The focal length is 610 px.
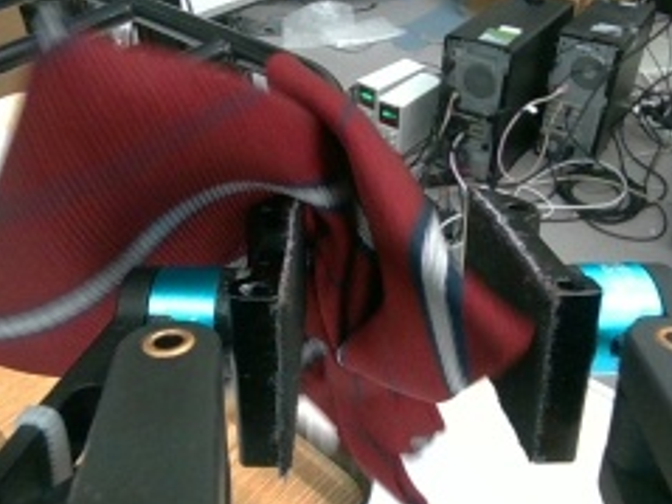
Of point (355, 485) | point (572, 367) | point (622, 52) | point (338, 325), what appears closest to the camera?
point (572, 367)

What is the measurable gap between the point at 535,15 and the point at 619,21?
0.693ft

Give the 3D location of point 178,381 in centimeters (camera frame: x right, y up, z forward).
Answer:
(-1.6, -1.3, 6.2)

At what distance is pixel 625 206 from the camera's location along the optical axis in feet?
4.825

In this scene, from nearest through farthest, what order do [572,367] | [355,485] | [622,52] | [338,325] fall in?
[572,367]
[338,325]
[355,485]
[622,52]

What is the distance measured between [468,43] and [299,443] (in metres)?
1.273

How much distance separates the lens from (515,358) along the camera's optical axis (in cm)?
8.8

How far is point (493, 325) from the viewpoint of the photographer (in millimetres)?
88

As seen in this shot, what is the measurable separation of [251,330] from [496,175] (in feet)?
4.948

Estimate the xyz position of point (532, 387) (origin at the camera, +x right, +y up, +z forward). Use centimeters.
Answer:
(2.6, -1.8, 8.3)

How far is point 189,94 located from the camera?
8.8cm

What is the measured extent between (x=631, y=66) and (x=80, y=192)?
5.451ft

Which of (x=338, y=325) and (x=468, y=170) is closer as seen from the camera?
(x=338, y=325)

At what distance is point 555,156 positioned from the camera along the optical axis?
5.214 feet

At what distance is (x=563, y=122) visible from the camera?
61.07 inches

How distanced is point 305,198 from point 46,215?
0.041 meters

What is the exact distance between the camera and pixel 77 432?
0.068 metres

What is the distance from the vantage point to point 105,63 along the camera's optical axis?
0.280 ft

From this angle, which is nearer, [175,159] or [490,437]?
[175,159]

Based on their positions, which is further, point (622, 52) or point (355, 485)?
point (622, 52)

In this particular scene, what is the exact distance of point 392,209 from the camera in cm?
9.1

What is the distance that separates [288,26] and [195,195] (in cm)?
246.2

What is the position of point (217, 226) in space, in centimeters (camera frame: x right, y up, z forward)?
(-1.9, 0.4, 9.9)
